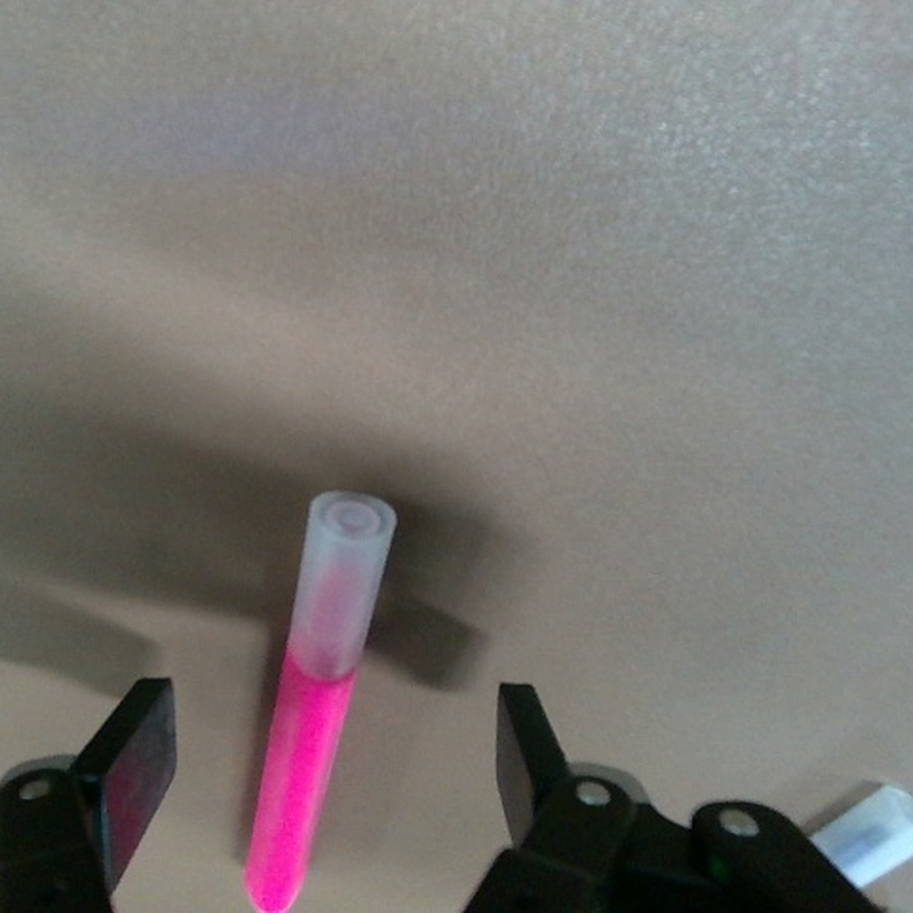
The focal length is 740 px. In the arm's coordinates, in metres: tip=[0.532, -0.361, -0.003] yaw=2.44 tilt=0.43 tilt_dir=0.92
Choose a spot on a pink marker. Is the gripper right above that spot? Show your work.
Pink marker: pixel (309, 754)
Where the gripper would land: (333, 743)
Offset right in the image ~ -0.005 m
Offset up in the image ~ 0.008 m
Image right, in the arm's axes = (cos(yaw), sin(yaw)) = (cos(2.44), sin(2.44)) = (-0.764, 0.645)
Image up, in the arm's axes = (-sin(yaw), cos(yaw)) = (-0.645, -0.764)
Move = offset right * image right + offset up * image up = -0.005 * (-0.764, 0.645) + 0.008 * (-0.645, -0.764) = (-0.001, -0.009) m
Goal = tip + move = (0.532, -0.361) + (-0.001, -0.009) = (0.531, -0.370) m
Length of the move = sqrt((-0.001)**2 + (-0.009)**2) = 0.009 m
Lined up (within 0.02 m)? 0.009 < 0.02, so yes
